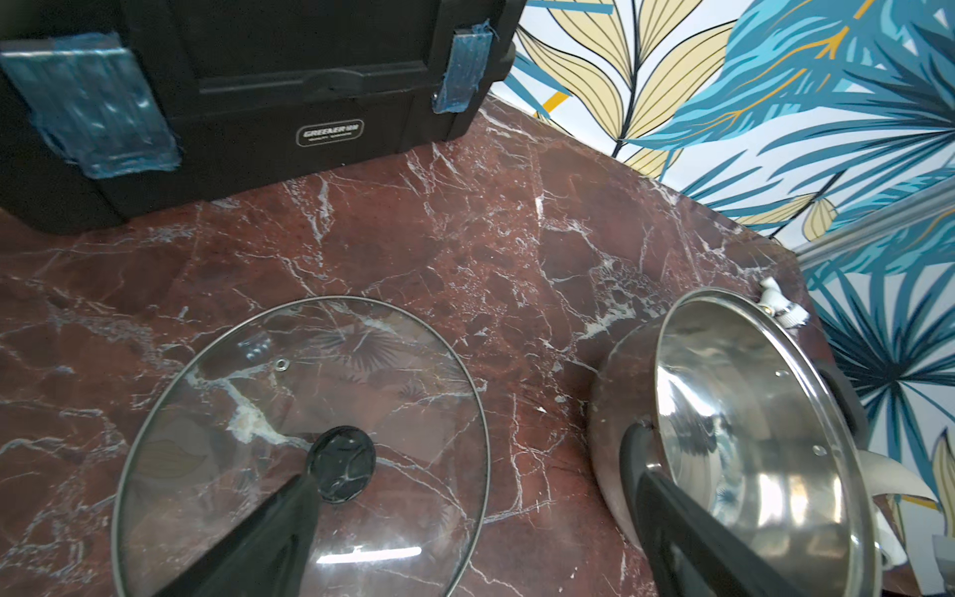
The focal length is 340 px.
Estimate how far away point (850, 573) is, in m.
0.275
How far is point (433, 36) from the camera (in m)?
0.264
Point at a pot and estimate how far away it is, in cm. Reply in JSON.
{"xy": [708, 378], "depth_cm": 39.6}
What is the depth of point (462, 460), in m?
0.287
